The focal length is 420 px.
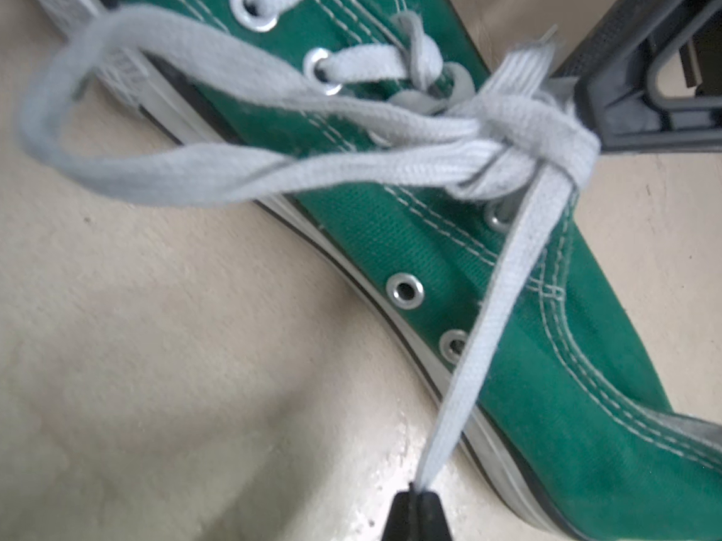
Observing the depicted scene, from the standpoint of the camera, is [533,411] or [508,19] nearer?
[533,411]

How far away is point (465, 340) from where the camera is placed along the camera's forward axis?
9.3cm

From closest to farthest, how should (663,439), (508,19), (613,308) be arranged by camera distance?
1. (663,439)
2. (613,308)
3. (508,19)

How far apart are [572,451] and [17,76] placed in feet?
0.509

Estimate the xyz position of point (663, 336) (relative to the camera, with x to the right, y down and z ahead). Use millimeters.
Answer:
(137, 28, 172)

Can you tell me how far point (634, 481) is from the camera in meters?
0.094

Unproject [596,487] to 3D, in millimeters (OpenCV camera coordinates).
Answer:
(58, 50, 96)

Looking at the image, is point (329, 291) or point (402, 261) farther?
point (329, 291)

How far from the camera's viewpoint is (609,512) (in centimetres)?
9.9

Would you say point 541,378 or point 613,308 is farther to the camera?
point 613,308

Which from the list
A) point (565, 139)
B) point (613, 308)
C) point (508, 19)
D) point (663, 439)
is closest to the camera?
point (565, 139)

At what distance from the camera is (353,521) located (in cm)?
12.1

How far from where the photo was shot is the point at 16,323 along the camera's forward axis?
10.5 cm

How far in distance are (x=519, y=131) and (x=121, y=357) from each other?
0.336ft

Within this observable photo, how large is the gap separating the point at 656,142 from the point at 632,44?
1.9 cm

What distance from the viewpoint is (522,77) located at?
83 mm

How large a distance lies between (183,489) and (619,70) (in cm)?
13.2

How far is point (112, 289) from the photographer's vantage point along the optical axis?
0.111 metres

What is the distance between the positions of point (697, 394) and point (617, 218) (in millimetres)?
87

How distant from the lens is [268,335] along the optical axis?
0.120m

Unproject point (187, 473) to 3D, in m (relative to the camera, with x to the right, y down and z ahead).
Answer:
(-0.041, 0.047, 0.111)

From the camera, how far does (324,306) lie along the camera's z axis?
127 mm

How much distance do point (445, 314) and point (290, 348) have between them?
0.160 ft
